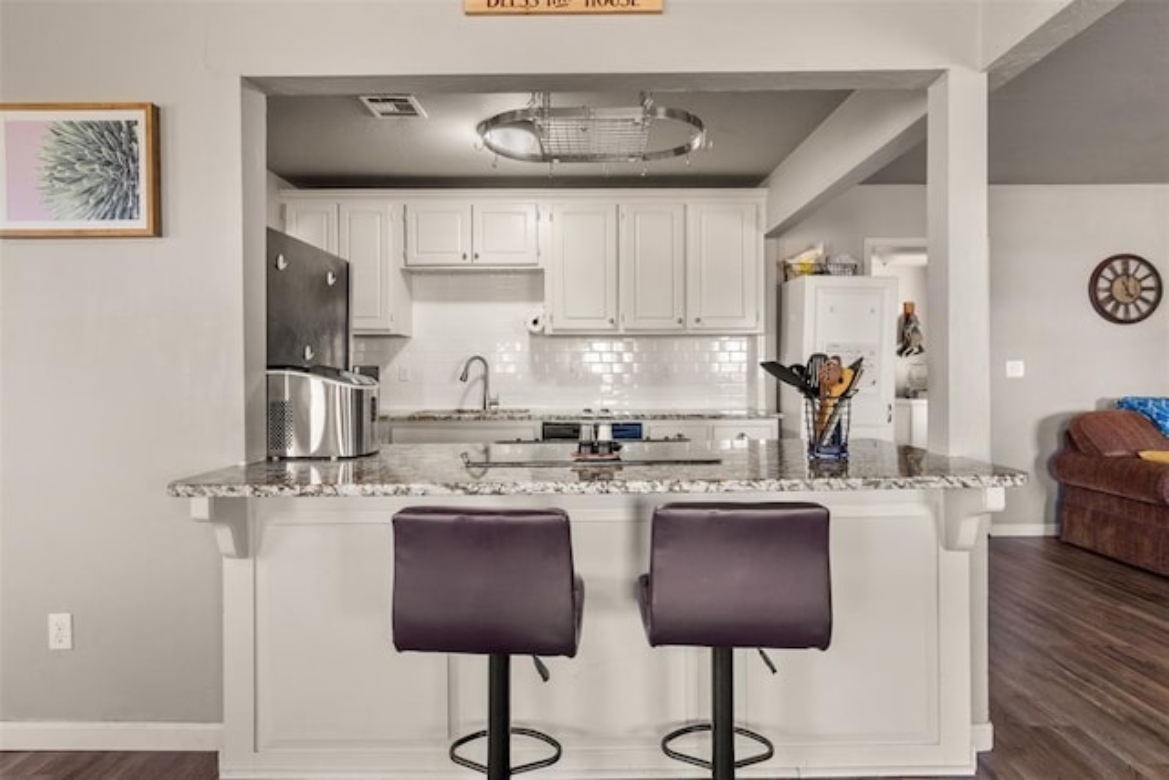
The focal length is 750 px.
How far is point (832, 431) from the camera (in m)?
2.29
